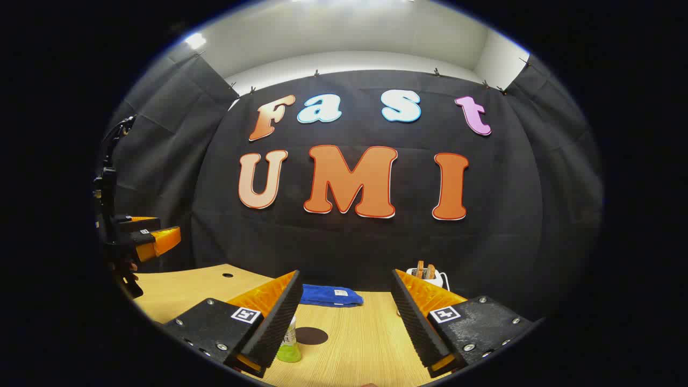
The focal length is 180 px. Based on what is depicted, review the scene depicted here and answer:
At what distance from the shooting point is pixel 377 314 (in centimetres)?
42.4

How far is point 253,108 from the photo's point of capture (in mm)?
811

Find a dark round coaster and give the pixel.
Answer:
(312,336)

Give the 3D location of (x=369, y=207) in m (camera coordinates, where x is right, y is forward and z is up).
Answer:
(0.084, 0.597, -0.037)

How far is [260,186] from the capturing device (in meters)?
0.69

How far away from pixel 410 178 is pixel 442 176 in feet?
0.42

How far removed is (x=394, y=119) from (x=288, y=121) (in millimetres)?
501

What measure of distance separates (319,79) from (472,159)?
94.1 centimetres

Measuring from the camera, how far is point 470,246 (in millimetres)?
519

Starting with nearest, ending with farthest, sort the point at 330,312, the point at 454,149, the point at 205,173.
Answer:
the point at 330,312
the point at 454,149
the point at 205,173

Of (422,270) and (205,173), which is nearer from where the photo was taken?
(422,270)

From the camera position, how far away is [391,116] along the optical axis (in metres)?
0.65

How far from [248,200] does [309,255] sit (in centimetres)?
38.2

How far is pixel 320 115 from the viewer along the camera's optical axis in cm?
71.8

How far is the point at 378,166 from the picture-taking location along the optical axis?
615 millimetres

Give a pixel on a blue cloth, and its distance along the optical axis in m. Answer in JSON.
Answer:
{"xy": [329, 295], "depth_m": 0.523}

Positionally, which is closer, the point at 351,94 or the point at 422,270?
the point at 422,270

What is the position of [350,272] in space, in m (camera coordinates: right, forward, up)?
(0.020, 0.592, -0.317)

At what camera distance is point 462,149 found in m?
0.57
